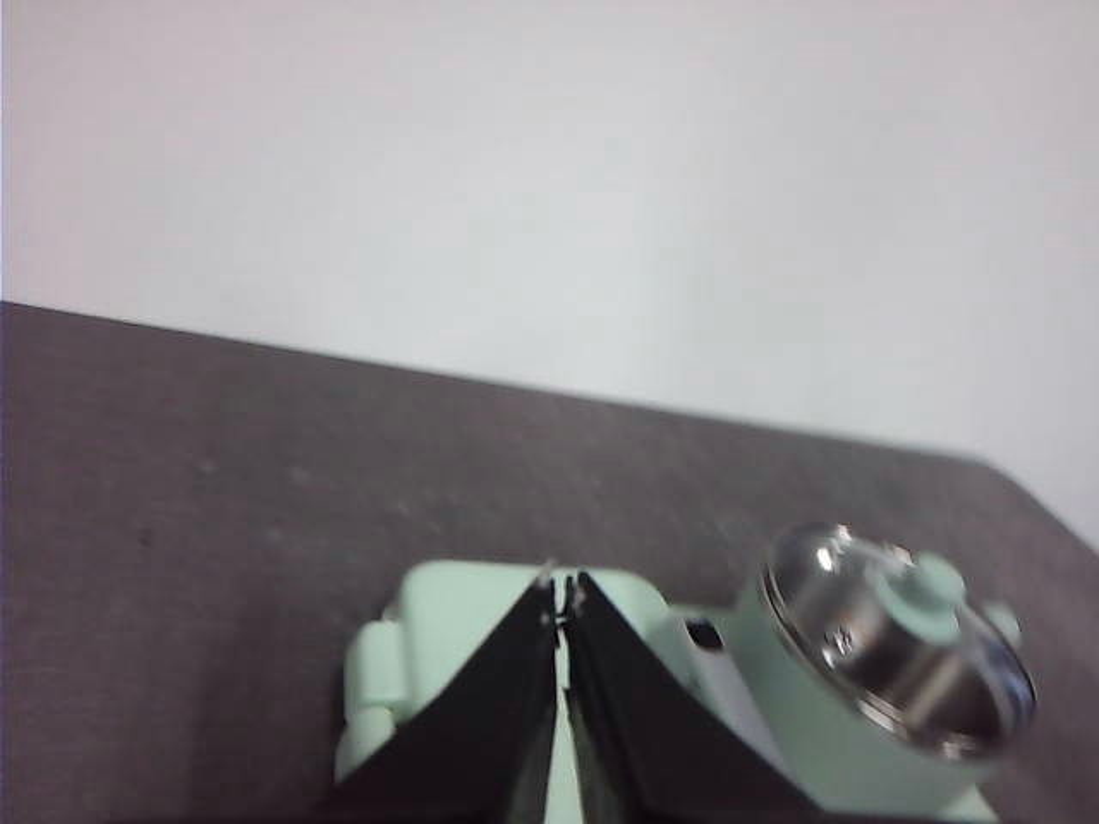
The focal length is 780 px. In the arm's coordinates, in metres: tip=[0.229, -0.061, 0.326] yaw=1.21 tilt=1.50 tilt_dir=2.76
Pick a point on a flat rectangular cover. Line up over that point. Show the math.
Flat rectangular cover: at (464, 620)
Going straight down, the gripper lands: below the image
Offset right in the image ≈ 0.009 m
Offset up in the image ≈ 0.226 m
Image right, in the arm's axes = (cos(yaw), sin(yaw)) = (cos(1.21), sin(1.21)) = (0.353, 0.936)
Image up, in the arm's axes = (-sin(yaw), cos(yaw)) = (-0.936, 0.353)
Move = offset right × image right + offset up × image up = 0.009 × (0.353, 0.936) + 0.226 × (-0.936, 0.353) = (-0.208, 0.088) m
New position = tip + move = (0.229, -0.061) + (-0.208, 0.088) = (0.021, 0.027) m
Length of the move = √((-0.208)² + 0.088²) = 0.226 m
Lined up before the move (within 0.02 m)? 0.226 ≥ 0.02, so no
